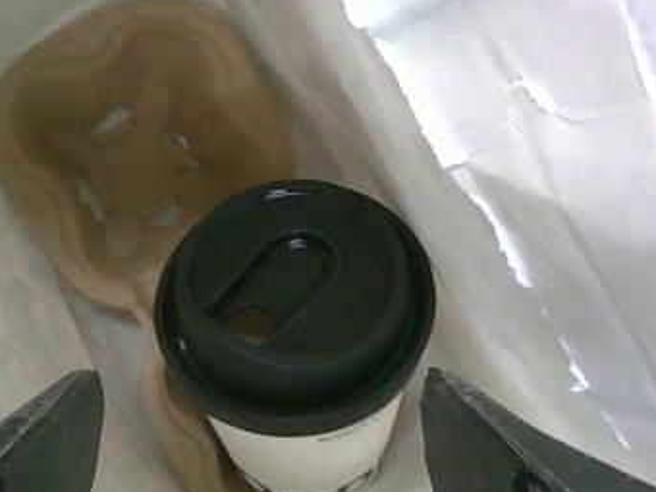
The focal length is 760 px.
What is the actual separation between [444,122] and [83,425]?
82 mm

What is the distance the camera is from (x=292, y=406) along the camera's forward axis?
19.7 cm

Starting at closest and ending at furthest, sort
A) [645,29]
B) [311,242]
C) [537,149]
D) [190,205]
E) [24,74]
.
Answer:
[645,29] → [537,149] → [311,242] → [24,74] → [190,205]

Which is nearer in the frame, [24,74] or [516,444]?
[516,444]

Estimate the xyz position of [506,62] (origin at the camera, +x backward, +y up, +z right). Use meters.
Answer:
(-0.112, 0.026, 0.026)

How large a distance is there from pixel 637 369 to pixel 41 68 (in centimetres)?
21.4

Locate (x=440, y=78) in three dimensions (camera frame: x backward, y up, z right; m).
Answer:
(-0.122, 0.026, 0.018)

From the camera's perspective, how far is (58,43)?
25.6 cm

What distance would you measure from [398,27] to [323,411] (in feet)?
0.351

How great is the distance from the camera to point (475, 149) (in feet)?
0.410

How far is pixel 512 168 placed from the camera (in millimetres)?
121

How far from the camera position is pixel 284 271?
21.1 cm

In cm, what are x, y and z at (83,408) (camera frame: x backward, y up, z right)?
(-13.3, -2.9, -4.4)

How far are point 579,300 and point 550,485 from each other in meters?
0.044

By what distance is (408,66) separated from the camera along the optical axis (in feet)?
0.413

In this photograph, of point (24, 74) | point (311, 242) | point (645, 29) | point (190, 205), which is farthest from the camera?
point (190, 205)

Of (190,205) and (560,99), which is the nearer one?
(560,99)

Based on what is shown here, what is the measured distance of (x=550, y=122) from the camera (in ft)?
0.364

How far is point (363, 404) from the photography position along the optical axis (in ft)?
0.641

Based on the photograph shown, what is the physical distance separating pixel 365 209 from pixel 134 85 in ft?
0.367

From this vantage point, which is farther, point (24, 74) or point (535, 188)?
point (24, 74)

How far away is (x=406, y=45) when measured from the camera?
0.124 m

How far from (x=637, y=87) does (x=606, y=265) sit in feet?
0.096
